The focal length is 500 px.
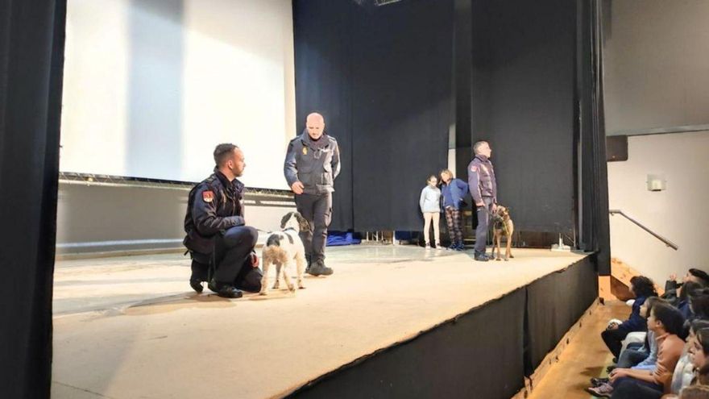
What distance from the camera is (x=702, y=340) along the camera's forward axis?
74.9 inches

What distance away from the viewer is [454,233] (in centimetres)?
816

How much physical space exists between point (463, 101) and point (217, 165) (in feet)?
22.1

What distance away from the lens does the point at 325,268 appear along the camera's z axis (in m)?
4.14

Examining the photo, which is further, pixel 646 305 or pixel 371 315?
pixel 646 305

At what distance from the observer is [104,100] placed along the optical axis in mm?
6332

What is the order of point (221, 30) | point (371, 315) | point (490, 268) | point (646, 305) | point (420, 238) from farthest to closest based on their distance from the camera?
point (420, 238) > point (221, 30) > point (490, 268) > point (646, 305) > point (371, 315)

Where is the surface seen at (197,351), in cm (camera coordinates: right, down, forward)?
(-58, 56, 185)

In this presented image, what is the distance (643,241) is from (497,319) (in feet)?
23.6

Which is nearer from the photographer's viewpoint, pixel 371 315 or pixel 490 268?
pixel 371 315

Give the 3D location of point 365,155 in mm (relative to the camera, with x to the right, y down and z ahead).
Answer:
(198, -805, 9094)

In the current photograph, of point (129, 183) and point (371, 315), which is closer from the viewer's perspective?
point (371, 315)

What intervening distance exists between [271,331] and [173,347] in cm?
40

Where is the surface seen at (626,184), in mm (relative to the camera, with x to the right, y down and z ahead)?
(4811, -257, 8859)

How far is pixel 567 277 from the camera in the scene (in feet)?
16.0

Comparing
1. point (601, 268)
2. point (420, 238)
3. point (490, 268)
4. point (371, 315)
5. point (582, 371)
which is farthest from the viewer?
point (420, 238)

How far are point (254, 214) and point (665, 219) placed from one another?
7018 mm

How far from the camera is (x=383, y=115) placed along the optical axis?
8.84m

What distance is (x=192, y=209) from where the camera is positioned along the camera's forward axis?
2.97m

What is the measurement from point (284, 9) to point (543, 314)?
7.78 meters

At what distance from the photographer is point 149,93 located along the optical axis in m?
6.89

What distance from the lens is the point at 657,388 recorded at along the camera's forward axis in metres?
2.52

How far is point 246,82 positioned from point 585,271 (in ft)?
19.3
